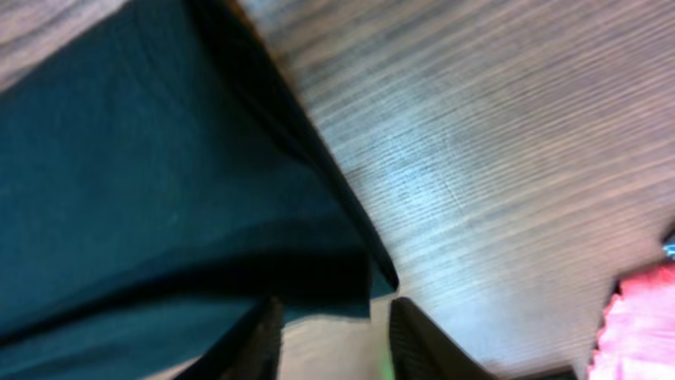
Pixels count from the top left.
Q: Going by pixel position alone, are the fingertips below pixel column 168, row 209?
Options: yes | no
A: yes
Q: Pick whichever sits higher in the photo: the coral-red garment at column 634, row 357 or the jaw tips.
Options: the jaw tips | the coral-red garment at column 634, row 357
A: the jaw tips
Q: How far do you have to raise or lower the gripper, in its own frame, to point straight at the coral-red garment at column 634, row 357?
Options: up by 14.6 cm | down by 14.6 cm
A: down by 14.6 cm
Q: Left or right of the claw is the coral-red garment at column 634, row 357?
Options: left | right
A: right
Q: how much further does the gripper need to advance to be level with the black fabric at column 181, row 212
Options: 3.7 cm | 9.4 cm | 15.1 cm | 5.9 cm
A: 5.9 cm
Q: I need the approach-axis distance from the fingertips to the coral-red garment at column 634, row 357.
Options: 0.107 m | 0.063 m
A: 0.107 m
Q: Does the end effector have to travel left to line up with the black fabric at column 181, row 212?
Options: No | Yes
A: Yes
